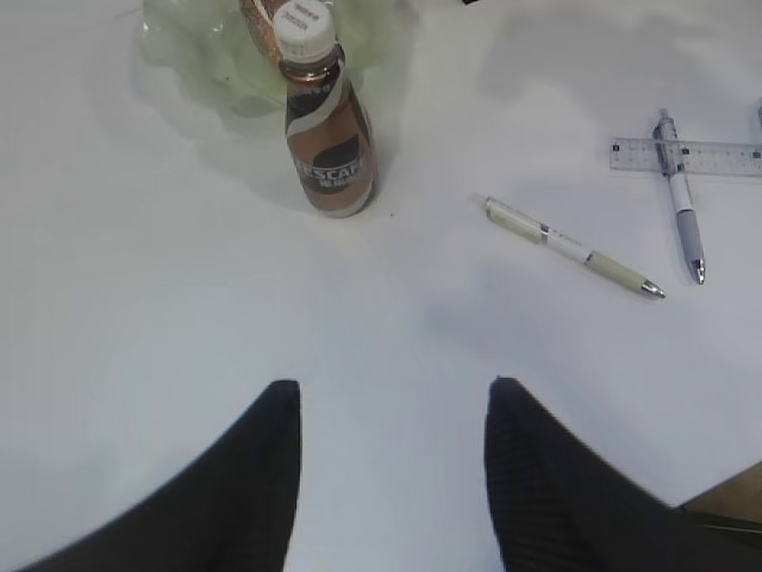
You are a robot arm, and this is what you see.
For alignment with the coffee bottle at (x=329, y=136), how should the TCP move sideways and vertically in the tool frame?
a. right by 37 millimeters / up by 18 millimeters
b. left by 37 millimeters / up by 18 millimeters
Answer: b.
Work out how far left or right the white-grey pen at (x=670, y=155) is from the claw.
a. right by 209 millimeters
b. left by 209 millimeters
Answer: a.
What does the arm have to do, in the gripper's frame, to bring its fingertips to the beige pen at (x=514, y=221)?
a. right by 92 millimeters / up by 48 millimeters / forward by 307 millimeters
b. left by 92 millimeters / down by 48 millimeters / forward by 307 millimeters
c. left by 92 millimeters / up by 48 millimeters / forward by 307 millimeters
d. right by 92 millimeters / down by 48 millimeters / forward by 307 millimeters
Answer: d.
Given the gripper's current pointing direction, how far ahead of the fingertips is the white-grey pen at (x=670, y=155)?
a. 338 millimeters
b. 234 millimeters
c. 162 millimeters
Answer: a.
